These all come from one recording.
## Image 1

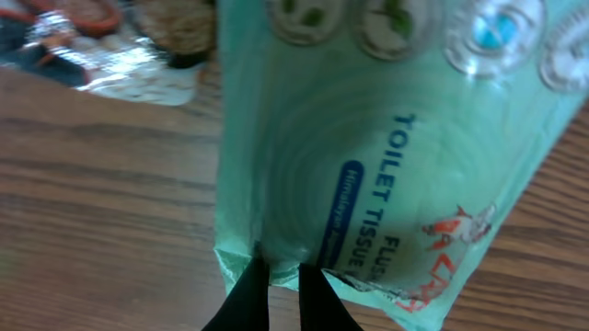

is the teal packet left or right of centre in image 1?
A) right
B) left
A) right
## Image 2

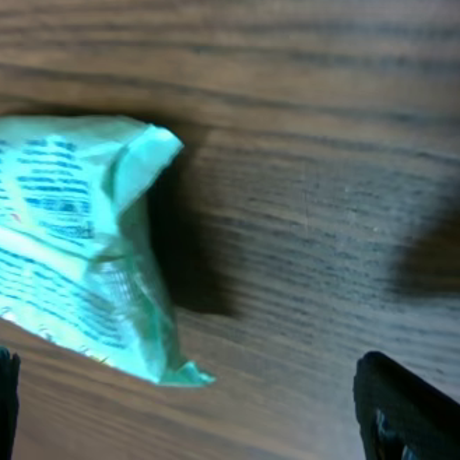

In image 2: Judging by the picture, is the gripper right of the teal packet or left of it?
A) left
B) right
B) right
